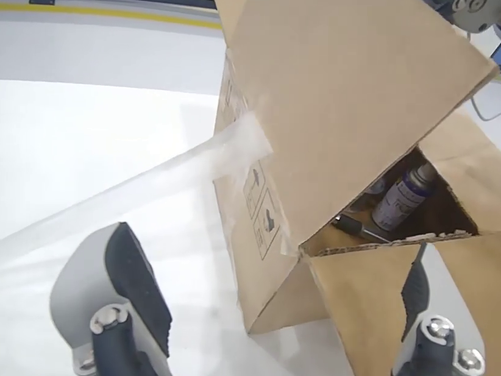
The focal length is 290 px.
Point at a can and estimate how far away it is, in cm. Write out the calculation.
Position in the image: (406, 195)
Opposite edges: (393, 184), (416, 207)
Apparent size = √((416 - 393)² + (207 - 184)²) = 33 px
Actual size ≈ 4.0 cm
Depth = focal length · actual size / apparent size = 290 · 4.0 / 33 = 35.2 cm
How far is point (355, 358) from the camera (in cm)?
14.1
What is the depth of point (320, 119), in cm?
15.7
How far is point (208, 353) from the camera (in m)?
0.273
